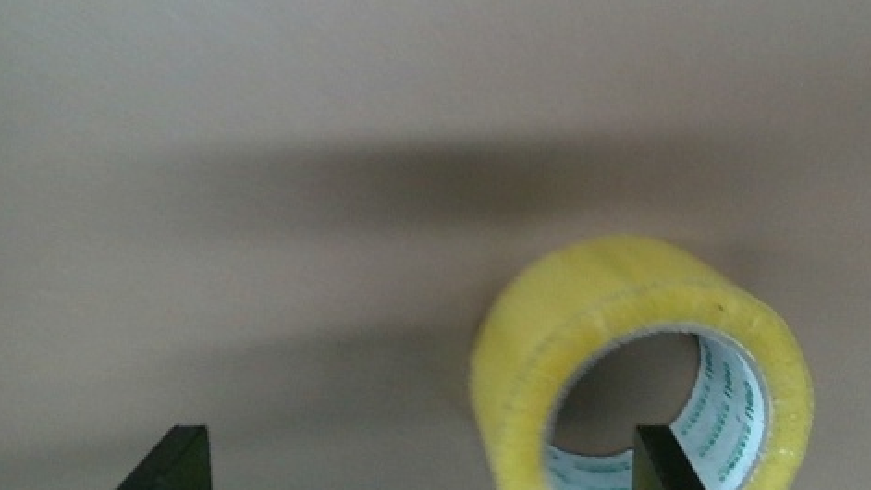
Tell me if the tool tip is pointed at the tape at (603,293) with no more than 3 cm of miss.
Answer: No
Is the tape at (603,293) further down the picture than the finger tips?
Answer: No
